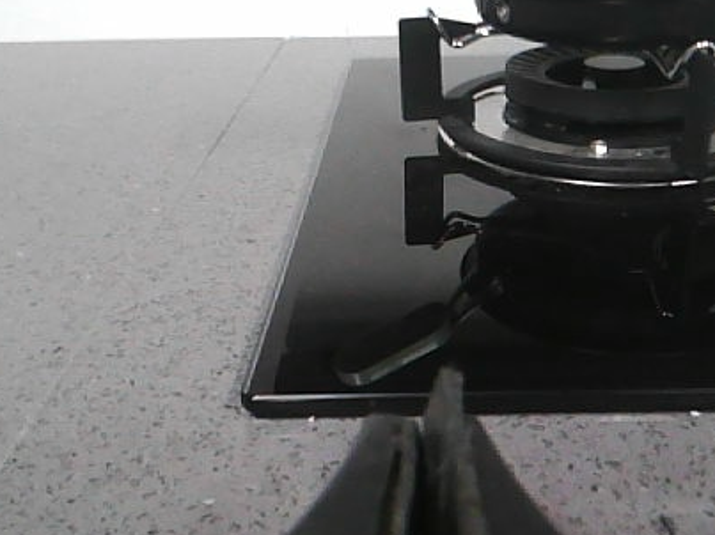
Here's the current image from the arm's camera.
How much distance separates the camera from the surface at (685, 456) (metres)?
0.221 metres.
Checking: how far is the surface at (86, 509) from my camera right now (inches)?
8.7 inches.
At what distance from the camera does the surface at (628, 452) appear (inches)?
8.8 inches.
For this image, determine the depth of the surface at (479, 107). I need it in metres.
0.458 metres.
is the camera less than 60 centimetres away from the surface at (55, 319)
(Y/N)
Y.
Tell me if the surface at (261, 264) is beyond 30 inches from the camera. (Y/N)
N.
